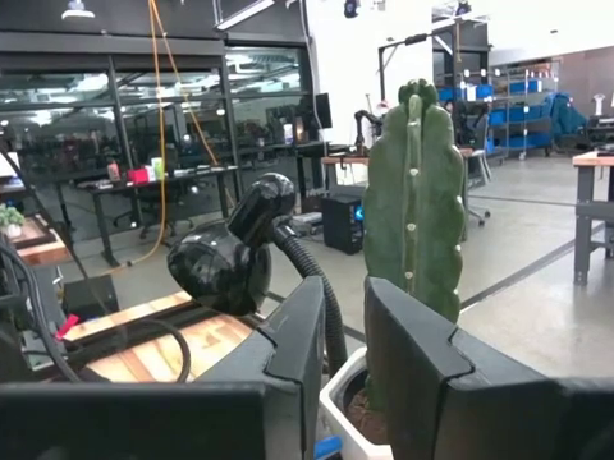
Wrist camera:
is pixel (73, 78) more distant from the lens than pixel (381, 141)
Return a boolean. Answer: true
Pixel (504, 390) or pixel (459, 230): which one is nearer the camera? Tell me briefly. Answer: Looks like pixel (504, 390).
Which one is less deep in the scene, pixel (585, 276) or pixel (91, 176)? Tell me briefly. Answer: Should be pixel (585, 276).
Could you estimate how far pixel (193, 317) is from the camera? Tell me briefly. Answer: I'd say 31.5 inches.
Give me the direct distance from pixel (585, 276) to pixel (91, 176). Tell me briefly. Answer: Around 175.6 inches.
